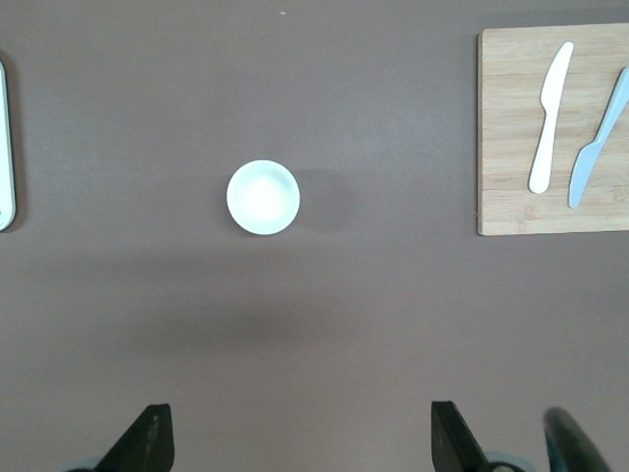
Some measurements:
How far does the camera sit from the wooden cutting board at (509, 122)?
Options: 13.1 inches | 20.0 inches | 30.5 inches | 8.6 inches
20.0 inches

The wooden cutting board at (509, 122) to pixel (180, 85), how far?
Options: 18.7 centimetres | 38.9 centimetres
38.9 centimetres

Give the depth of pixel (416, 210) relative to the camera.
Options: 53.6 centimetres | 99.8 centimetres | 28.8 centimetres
53.6 centimetres

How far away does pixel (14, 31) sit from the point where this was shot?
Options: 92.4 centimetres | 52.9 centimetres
52.9 centimetres

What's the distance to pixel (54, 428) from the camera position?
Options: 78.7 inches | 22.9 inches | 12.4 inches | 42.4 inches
22.9 inches

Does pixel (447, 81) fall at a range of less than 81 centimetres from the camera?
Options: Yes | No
Yes

